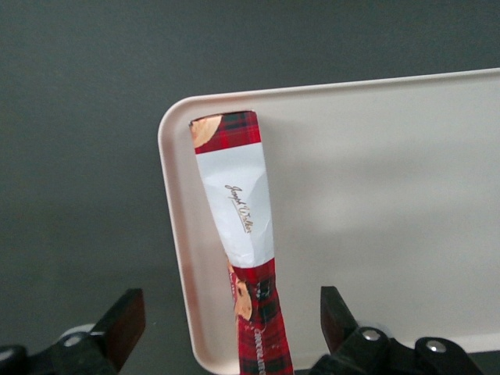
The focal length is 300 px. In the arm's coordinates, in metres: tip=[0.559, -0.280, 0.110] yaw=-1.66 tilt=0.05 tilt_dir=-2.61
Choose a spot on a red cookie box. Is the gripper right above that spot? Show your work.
Red cookie box: pixel (244, 258)
Spot straight below the gripper: (231, 266)
Offset right in the picture: about 0.008 m
Offset up in the picture: about 0.006 m
Picture right, in the arm's axes = (cos(yaw), sin(yaw)) = (cos(-1.66), sin(-1.66)) = (-0.089, -0.996)
Picture up, in the arm's axes = (-sin(yaw), cos(yaw)) = (0.996, -0.089)
Move = offset right * picture right + offset up * picture up = 0.008 * (-0.089, -0.996) + 0.006 * (0.996, -0.089) = (0.005, -0.009) m
New position = tip + move = (0.559, -0.280) + (0.005, -0.009) = (0.564, -0.289) m
Length of the move = sqrt(0.005^2 + (-0.009)^2) = 0.010 m
Lined up (within 0.02 m)? 0.010 < 0.02, so yes
